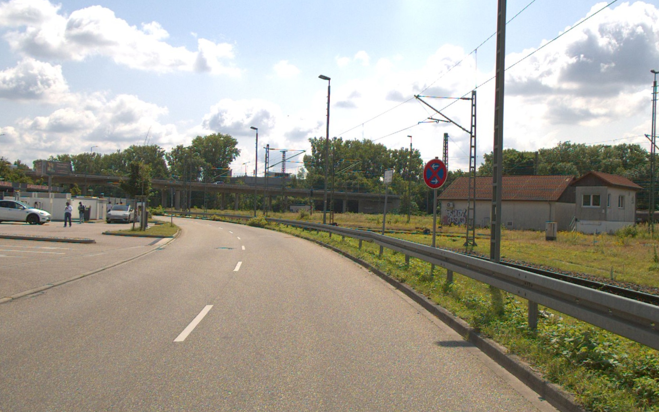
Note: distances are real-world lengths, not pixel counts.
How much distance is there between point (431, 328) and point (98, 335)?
170 inches

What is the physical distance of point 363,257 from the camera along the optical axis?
19685mm

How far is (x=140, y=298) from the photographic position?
11.7 meters

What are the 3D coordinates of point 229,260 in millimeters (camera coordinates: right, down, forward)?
(-3166, 1645, 20221)

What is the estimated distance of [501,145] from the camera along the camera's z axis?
1393 centimetres

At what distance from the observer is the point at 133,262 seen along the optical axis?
772 inches

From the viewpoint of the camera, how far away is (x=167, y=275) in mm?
15691

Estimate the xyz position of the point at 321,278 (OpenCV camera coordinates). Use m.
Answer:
(-0.19, 1.63, 15.25)

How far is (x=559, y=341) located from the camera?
6.59 m

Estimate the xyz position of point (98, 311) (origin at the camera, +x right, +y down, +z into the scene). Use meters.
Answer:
(-3.63, 1.59, 10.13)

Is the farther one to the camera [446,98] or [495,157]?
[446,98]

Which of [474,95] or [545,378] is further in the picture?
[474,95]

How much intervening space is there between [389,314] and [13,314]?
579cm

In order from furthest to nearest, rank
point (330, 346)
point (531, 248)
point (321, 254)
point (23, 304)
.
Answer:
1. point (531, 248)
2. point (321, 254)
3. point (23, 304)
4. point (330, 346)

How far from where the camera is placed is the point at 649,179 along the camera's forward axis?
160ft

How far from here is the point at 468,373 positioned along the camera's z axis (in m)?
6.31

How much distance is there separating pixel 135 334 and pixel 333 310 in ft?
10.3

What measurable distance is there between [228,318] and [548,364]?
195 inches

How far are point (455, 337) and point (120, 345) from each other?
4052mm

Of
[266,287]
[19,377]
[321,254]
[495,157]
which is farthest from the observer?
[321,254]

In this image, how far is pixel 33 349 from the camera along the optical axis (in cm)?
740

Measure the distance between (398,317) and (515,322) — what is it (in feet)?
7.32
